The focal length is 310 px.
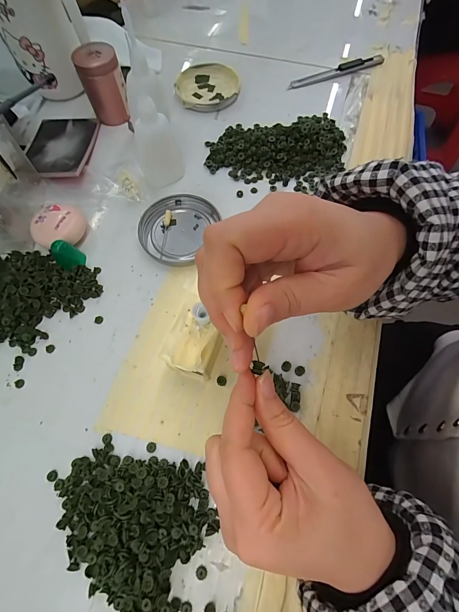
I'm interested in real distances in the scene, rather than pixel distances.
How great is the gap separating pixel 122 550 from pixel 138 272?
21.0cm

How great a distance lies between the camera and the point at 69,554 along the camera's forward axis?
0.202 metres

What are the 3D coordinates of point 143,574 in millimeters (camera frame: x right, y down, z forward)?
(-53, 166, 190)

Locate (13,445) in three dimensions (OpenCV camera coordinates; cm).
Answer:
(-16.4, 10.6, 23.3)

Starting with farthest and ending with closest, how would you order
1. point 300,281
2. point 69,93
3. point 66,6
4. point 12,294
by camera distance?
1. point 69,93
2. point 66,6
3. point 12,294
4. point 300,281

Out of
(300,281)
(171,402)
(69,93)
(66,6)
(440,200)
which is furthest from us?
(69,93)

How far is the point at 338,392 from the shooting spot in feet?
0.795

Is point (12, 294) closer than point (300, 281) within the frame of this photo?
No

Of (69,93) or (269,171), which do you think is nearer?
(269,171)

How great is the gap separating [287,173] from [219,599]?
36.1 cm

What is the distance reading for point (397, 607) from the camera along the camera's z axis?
13.7 centimetres

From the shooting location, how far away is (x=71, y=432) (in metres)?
0.235

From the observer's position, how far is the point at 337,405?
23.9cm

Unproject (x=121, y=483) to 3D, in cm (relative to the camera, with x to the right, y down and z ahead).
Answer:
(-7.4, 12.2, 21.1)

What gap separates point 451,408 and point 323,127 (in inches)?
11.94

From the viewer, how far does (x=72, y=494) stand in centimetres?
21.4

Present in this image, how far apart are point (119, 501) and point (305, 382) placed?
158 millimetres

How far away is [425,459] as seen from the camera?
0.266 m

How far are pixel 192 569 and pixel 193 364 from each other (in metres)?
0.132

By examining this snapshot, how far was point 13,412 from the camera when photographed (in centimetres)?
24.2

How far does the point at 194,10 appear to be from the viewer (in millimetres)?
470

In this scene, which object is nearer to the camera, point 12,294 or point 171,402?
point 171,402

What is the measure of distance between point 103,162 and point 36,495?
31.7 centimetres
